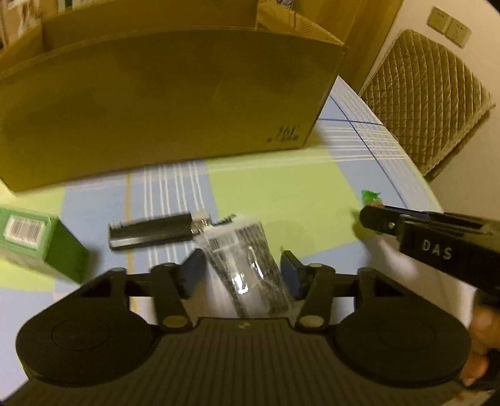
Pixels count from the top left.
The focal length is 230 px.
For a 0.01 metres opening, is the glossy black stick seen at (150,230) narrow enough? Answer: No.
